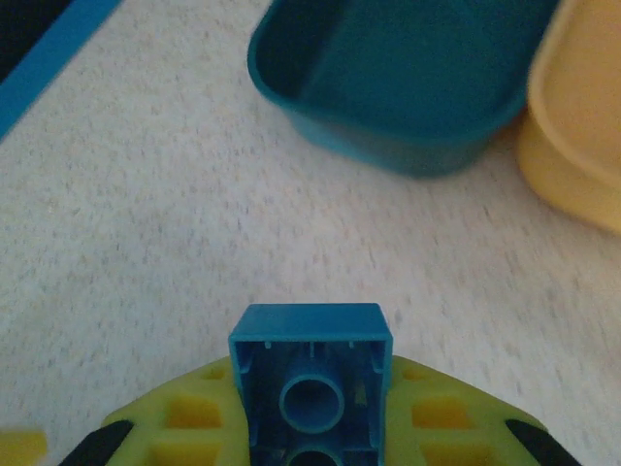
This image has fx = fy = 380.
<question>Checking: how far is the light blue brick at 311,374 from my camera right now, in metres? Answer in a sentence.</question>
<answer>The distance from the camera to the light blue brick at 311,374 is 0.069 metres.</answer>
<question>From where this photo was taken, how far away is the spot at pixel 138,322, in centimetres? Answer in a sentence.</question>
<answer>The spot at pixel 138,322 appears at a camera distance of 26.6 centimetres.</answer>
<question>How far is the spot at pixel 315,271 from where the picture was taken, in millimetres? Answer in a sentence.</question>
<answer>Along the camera's viewing axis, the spot at pixel 315,271 is 247 millimetres out.</answer>
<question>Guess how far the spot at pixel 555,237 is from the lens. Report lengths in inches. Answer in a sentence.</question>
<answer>Relative to the camera, the spot at pixel 555,237 sits at a depth of 8.6 inches.</answer>
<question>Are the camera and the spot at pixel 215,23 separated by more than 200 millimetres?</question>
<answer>yes</answer>
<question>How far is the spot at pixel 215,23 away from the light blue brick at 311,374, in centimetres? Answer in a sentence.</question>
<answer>The straight-line distance between the spot at pixel 215,23 and the light blue brick at 311,374 is 36.2 centimetres.</answer>
